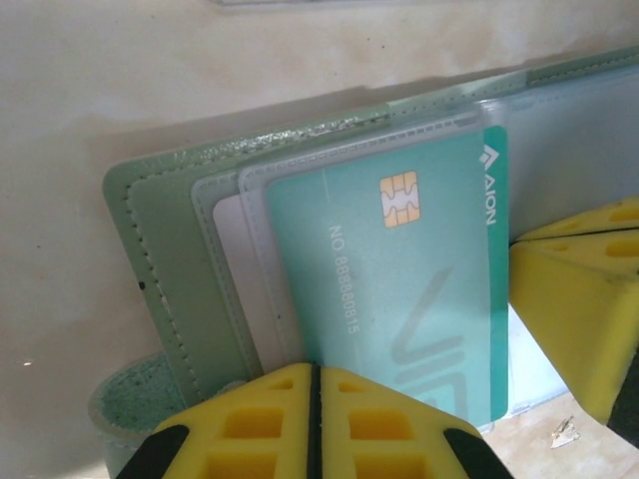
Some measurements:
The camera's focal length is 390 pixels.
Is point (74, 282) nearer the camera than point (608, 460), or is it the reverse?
point (74, 282)

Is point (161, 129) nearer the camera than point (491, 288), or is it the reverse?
point (161, 129)

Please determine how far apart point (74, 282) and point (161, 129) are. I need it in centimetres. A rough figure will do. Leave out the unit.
3

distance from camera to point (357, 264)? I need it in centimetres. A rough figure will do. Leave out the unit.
9

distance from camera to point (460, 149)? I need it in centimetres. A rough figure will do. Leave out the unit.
8

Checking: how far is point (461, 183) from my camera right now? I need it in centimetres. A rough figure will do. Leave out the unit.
9

